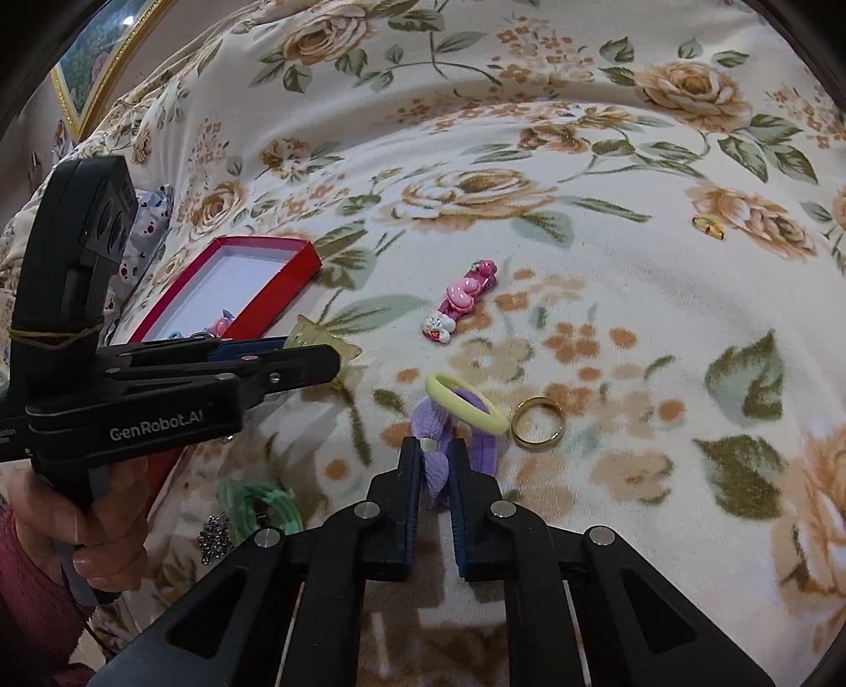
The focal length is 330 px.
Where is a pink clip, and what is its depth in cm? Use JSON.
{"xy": [462, 294], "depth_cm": 18.0}
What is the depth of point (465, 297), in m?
0.18
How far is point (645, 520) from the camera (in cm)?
9.0
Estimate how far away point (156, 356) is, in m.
0.12
